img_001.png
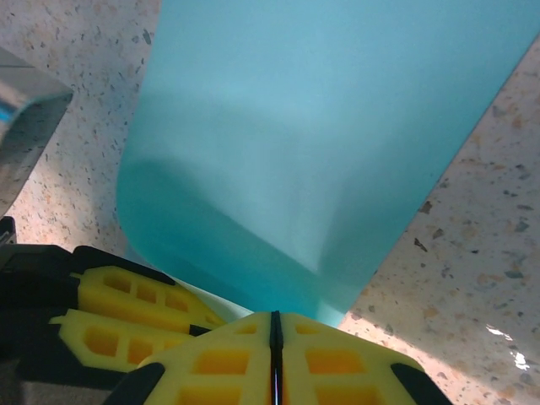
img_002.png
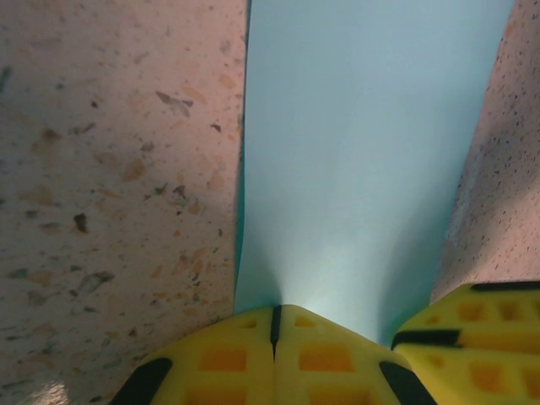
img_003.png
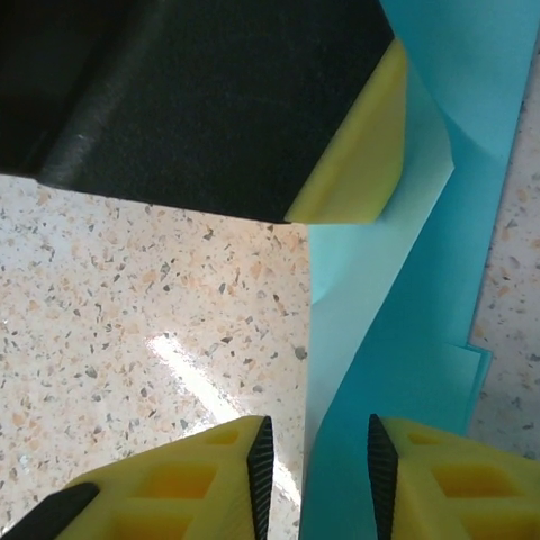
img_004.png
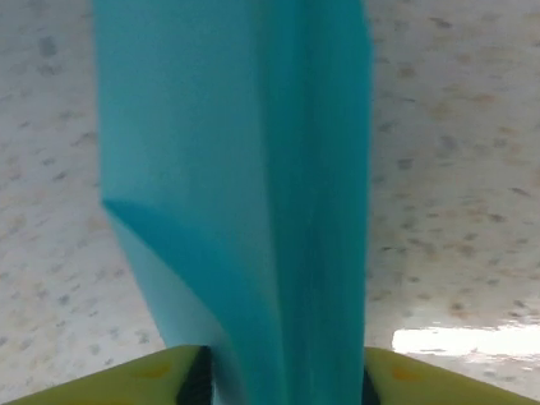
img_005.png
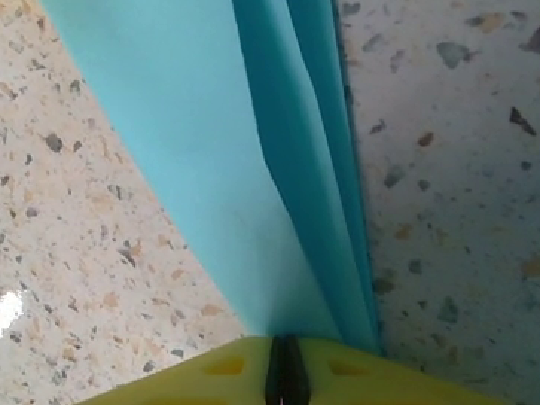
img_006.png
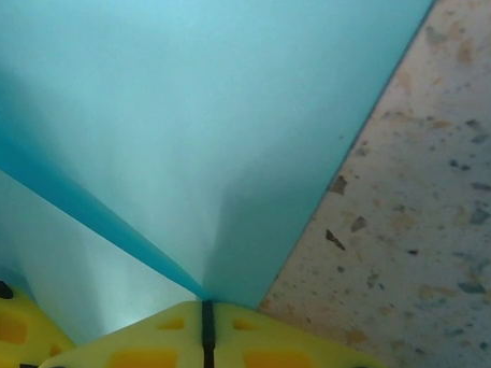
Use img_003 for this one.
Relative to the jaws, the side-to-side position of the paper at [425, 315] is 27 mm right.
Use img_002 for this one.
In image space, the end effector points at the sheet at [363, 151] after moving up.
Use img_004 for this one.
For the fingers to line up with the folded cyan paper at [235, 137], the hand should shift 11 mm left.
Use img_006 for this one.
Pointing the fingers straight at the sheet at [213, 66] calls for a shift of 0 mm right and 55 mm up.
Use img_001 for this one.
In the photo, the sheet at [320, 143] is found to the right of the gripper.
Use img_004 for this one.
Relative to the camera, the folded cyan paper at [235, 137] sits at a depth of 120 mm.
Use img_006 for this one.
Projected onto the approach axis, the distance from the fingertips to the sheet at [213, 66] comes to 6 mm.
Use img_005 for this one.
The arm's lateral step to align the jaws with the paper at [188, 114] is 15 mm left.
